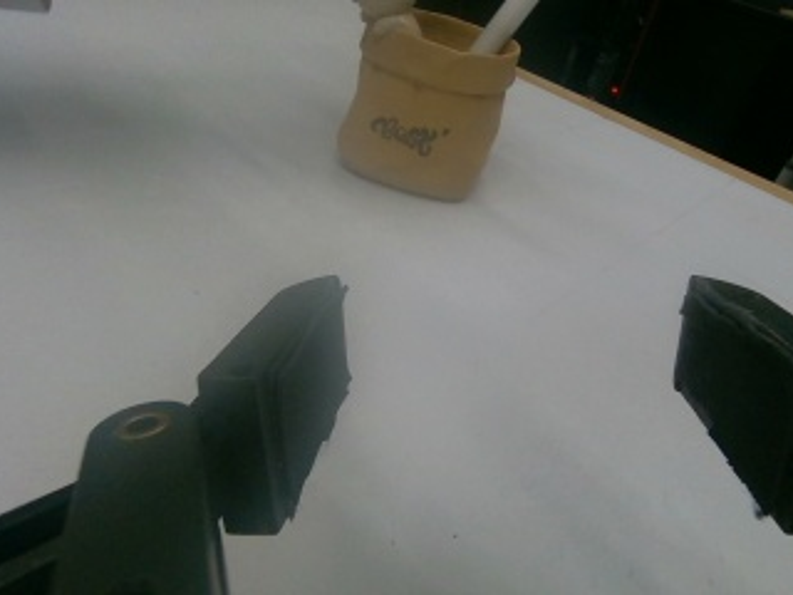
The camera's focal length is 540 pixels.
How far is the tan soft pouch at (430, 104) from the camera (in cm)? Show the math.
Actual span ~ 7.2 cm
Opposite edges: (359, 82), (499, 126)
Span in pixels = sqrt((499 - 359)**2 + (126 - 82)**2) = 147 px
Depth = focal length * actual span / span in pixels = 540 * 7.2 / 147 = 26.4 cm
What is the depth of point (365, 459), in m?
0.156
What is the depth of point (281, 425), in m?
0.068
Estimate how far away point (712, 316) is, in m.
0.088
